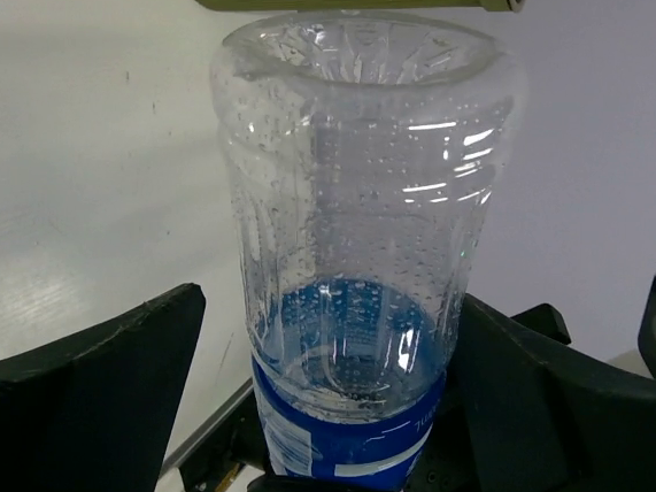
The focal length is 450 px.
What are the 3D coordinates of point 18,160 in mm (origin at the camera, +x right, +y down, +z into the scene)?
(-221, -61, 326)

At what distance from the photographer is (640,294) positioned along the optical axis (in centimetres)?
58.3

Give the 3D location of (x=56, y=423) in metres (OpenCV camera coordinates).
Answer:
(-0.046, 0.030, 0.077)

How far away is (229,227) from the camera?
1.756 ft

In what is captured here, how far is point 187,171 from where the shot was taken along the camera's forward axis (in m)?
0.467

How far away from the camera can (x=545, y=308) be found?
19.3 centimetres

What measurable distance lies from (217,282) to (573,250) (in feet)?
1.544

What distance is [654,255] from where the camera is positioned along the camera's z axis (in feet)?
1.828

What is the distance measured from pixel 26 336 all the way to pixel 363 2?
0.377m

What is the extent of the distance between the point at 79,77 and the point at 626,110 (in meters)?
0.566

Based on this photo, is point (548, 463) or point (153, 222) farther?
point (153, 222)

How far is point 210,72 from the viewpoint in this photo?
457 mm

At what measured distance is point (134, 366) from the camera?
0.344ft

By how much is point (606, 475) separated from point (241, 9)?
480 millimetres

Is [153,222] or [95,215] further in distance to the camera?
[153,222]

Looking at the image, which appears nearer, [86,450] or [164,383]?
[86,450]

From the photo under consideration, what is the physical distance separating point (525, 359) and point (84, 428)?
0.278 feet

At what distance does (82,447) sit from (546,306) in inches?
7.04

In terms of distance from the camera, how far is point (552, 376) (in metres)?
0.076

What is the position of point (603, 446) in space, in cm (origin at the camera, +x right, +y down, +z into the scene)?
(3.8, 2.7, 6.0)

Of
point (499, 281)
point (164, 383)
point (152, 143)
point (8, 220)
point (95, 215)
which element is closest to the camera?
point (164, 383)

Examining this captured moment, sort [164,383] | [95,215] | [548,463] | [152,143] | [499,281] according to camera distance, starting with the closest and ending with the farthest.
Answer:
1. [548,463]
2. [164,383]
3. [95,215]
4. [152,143]
5. [499,281]

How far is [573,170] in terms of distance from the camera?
0.563 meters
